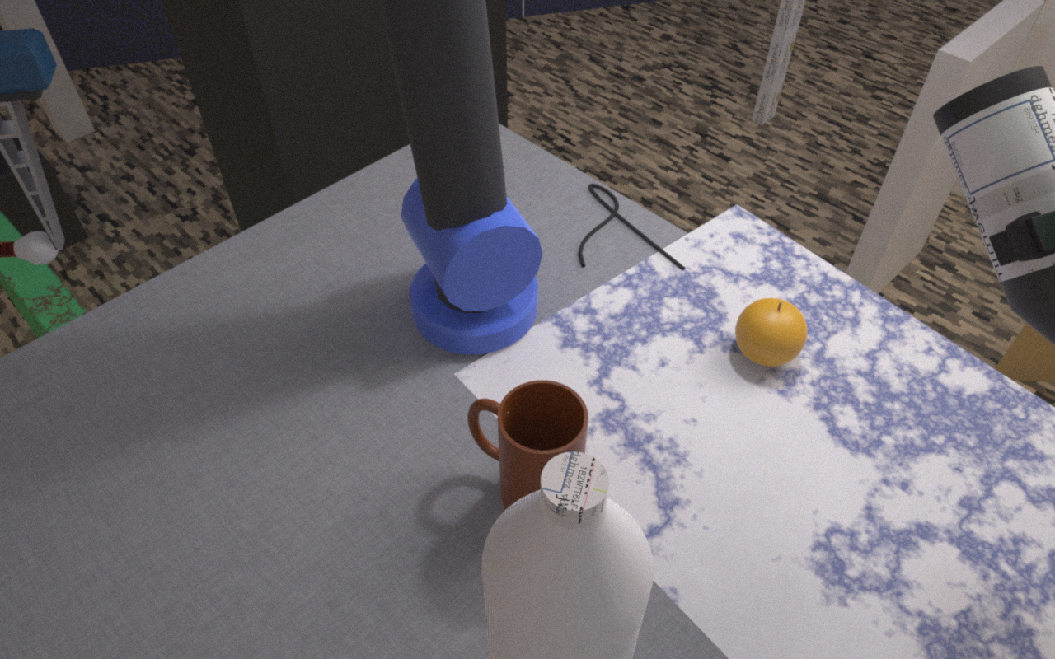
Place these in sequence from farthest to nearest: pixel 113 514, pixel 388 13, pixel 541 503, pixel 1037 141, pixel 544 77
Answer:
1. pixel 544 77
2. pixel 113 514
3. pixel 388 13
4. pixel 1037 141
5. pixel 541 503

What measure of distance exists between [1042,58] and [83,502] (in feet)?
8.051

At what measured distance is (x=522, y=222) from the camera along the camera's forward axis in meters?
0.727

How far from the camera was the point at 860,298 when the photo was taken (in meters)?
0.860

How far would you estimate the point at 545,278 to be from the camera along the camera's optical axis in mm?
880

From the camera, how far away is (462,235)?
0.703 m

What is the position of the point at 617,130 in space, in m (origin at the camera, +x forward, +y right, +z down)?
(2.737, 0.313, -0.691)

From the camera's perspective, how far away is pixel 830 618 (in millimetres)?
621

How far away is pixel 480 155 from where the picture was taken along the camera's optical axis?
2.161 feet

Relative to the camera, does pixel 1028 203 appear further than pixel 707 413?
No

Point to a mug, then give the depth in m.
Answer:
[533,427], 0.678 m

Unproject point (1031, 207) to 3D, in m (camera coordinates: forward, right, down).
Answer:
(0.483, 0.309, -0.075)

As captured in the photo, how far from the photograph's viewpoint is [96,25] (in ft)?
9.506

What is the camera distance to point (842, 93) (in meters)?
2.905

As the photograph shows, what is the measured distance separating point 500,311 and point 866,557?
15.66 inches

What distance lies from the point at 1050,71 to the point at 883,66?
0.959 m

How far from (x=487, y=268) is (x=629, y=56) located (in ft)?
8.514

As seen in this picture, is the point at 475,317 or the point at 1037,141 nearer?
the point at 1037,141
